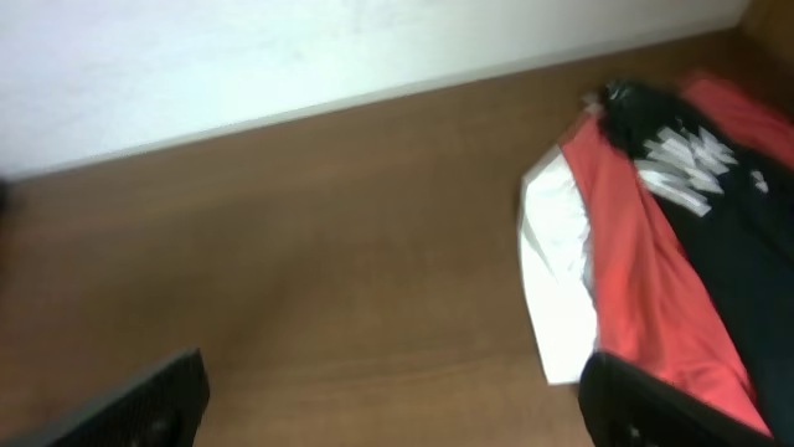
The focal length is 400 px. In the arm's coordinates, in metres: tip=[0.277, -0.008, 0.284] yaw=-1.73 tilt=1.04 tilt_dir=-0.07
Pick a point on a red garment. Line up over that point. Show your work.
Red garment: at (660, 323)
Where the gripper would land: below the picture
Gap right in the picture ≈ 0.192 m
Gap up in the picture ≈ 0.100 m
Picture right, in the arm's axes = (cos(yaw), sin(yaw)) = (cos(-1.73), sin(-1.73)) = (-0.159, -0.987)
Picture up, in the arm's axes = (-sin(yaw), cos(yaw)) = (0.987, -0.159)
Move = gap right * picture right + gap up * picture up = 0.192 * (-0.159, -0.987) + 0.100 * (0.987, -0.159) = (0.068, -0.205) m
New position = tip + move = (0.277, -0.008) + (0.068, -0.205) = (0.345, -0.213) m
Length of the move = sqrt(0.068^2 + (-0.205)^2) = 0.216 m
Lined up to begin with (within 0.02 m)? 0.216 >= 0.02, so no
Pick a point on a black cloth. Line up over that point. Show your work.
Black cloth: at (735, 234)
Where the gripper would land: below the picture
Gap right in the picture ≈ 0.297 m
Gap up in the picture ≈ 0.189 m
Picture right, in the arm's axes = (cos(yaw), sin(yaw)) = (cos(-1.73), sin(-1.73)) = (-0.159, -0.987)
Picture up, in the arm's axes = (-sin(yaw), cos(yaw)) = (0.987, -0.159)
Move = gap right * picture right + gap up * picture up = 0.297 * (-0.159, -0.987) + 0.189 * (0.987, -0.159) = (0.139, -0.323) m
New position = tip + move = (0.277, -0.008) + (0.139, -0.323) = (0.416, -0.331) m
Length of the move = sqrt(0.139^2 + (-0.323)^2) = 0.352 m
Lined up to begin with (within 0.02 m)? 0.352 >= 0.02, so no
